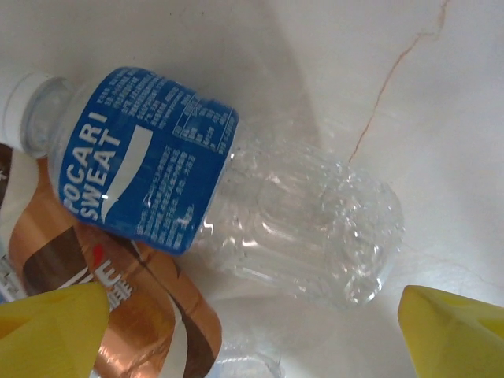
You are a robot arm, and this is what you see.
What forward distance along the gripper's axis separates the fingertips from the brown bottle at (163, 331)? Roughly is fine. 2 cm
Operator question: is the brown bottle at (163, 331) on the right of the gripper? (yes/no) No
